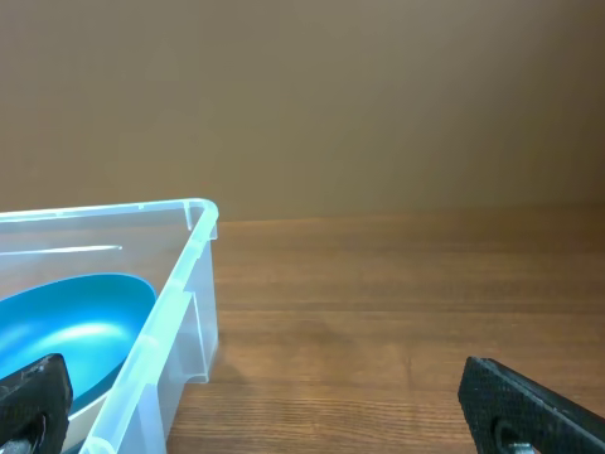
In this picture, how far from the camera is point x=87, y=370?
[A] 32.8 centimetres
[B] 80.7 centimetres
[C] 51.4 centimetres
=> [A] 32.8 centimetres
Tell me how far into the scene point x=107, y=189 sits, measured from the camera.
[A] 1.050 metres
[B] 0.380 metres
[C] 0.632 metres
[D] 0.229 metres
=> [C] 0.632 metres
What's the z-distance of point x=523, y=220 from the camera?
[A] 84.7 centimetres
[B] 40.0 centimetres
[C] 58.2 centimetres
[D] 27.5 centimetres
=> [C] 58.2 centimetres
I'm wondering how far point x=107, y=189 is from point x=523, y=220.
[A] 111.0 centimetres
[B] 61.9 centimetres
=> [B] 61.9 centimetres
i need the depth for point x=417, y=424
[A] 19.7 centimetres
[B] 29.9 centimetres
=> [B] 29.9 centimetres
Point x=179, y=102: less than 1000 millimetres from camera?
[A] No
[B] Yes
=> [B] Yes
